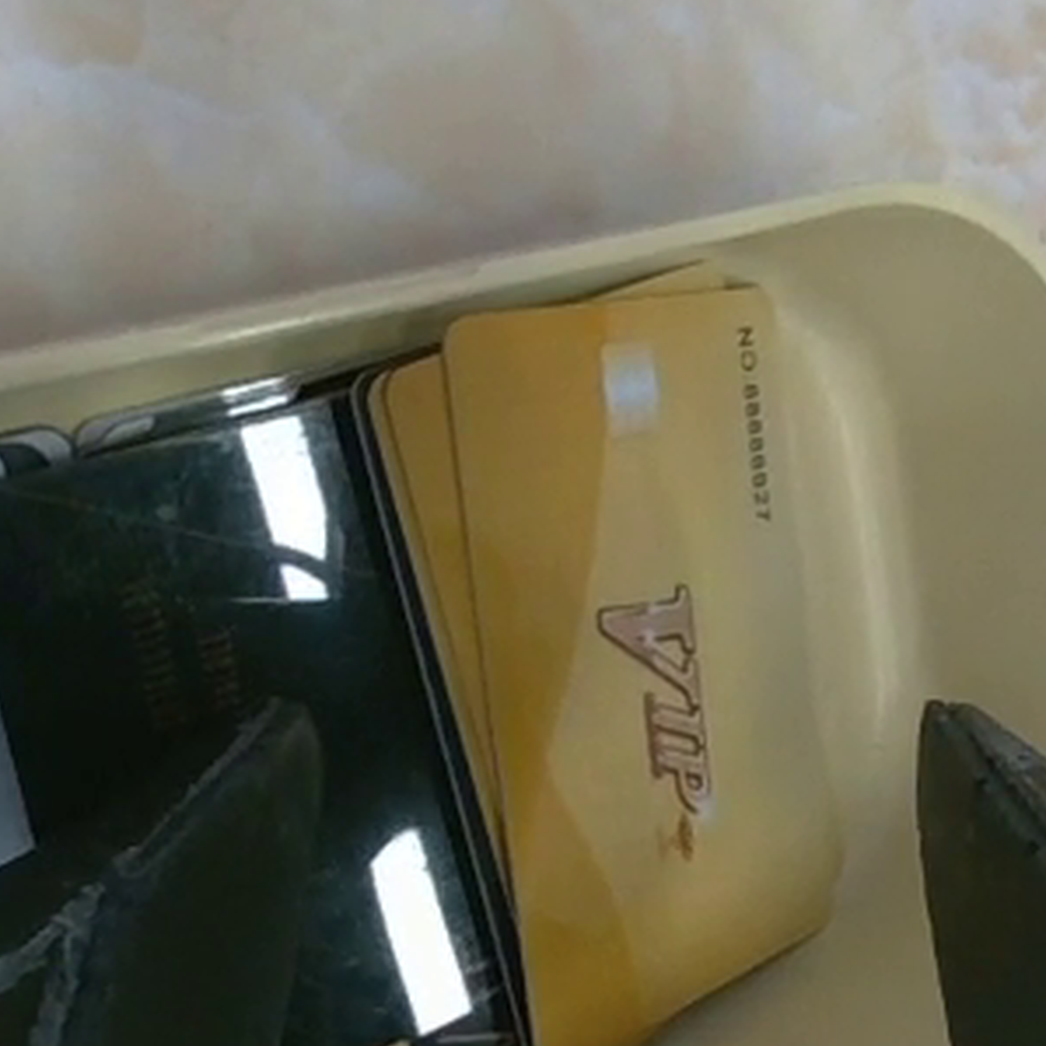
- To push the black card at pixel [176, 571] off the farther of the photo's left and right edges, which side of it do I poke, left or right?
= left
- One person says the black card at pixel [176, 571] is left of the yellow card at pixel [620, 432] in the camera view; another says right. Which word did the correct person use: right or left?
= left
